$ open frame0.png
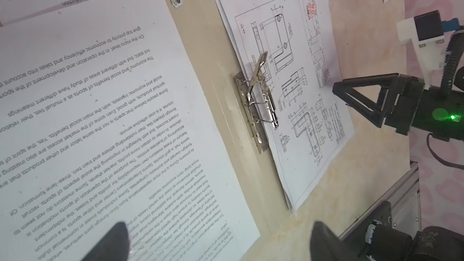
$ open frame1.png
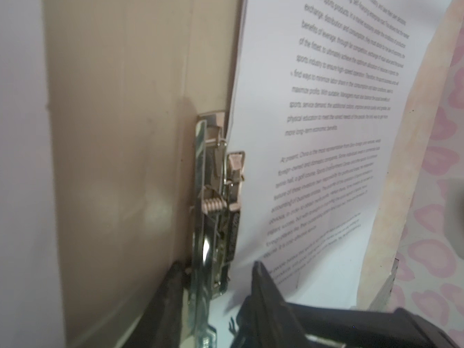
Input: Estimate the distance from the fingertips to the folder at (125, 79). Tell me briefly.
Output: Distance is 78 millimetres.
